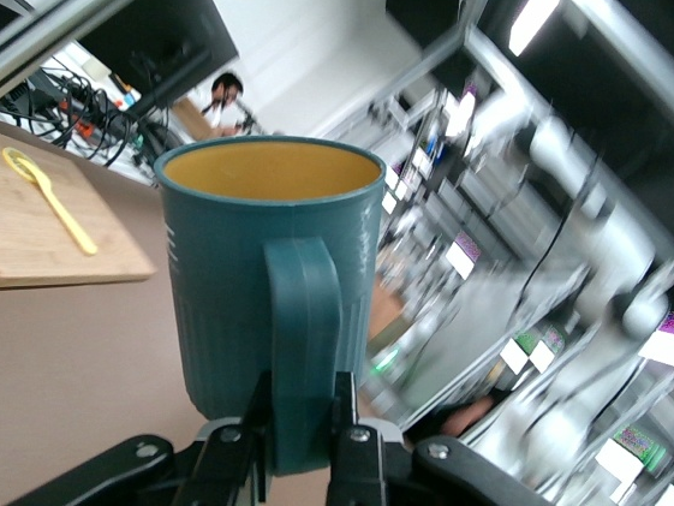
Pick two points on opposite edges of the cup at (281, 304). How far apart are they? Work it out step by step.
Real size ≈ 6.7 cm
Opposite edges: (174, 304), (369, 304)
Size in the image = 369 − 174 = 195 px
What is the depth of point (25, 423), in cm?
35.1
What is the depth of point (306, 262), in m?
0.12
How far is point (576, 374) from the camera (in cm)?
114.2
